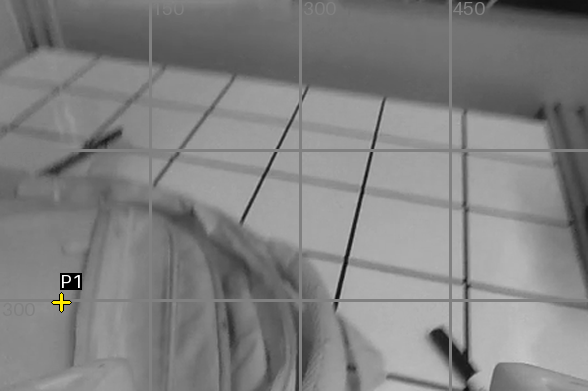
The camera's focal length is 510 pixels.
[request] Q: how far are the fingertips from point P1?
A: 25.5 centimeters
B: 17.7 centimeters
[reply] A
